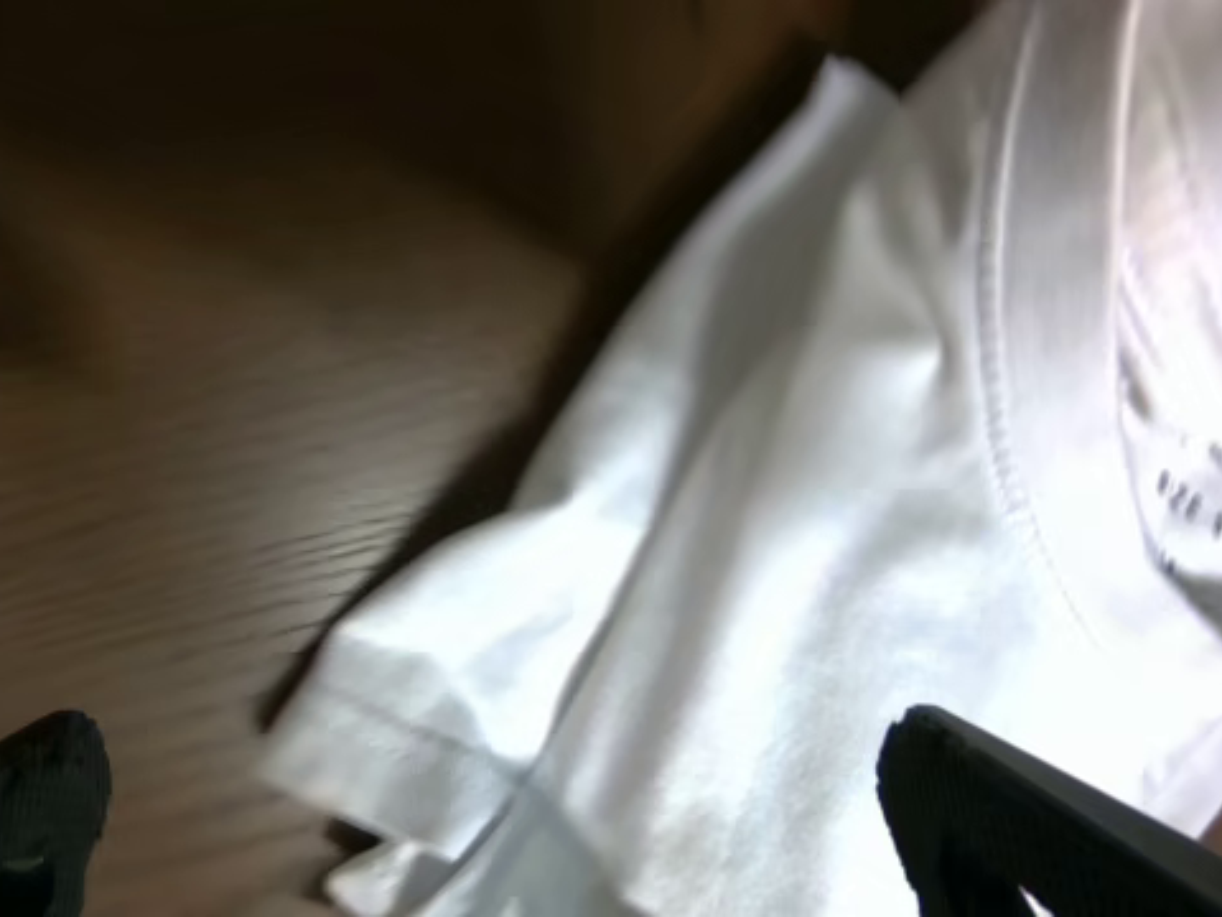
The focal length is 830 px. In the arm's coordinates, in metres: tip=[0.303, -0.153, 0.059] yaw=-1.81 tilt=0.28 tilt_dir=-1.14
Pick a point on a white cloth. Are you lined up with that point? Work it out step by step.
White cloth: at (843, 523)
Where the gripper would land: (416, 536)
Gap right in the image ≈ 0.091 m
Gap up in the image ≈ -0.002 m
Image right, in the arm's axes = (cos(yaw), sin(yaw)) = (cos(-1.81), sin(-1.81)) = (-0.237, -0.972)
Image up, in the arm's axes = (-sin(yaw), cos(yaw)) = (0.972, -0.237)
Move = gap right · image right + gap up · image up = 0.091 · (-0.237, -0.972) + (-0.002) · (0.972, -0.237) = (-0.024, -0.088) m
New position = tip + move = (0.303, -0.153) + (-0.024, -0.088) = (0.279, -0.241) m
Length of the move = √((-0.024)² + (-0.088)²) = 0.091 m
Lined up (within 0.02 m)? 0.091 ≥ 0.02, so no
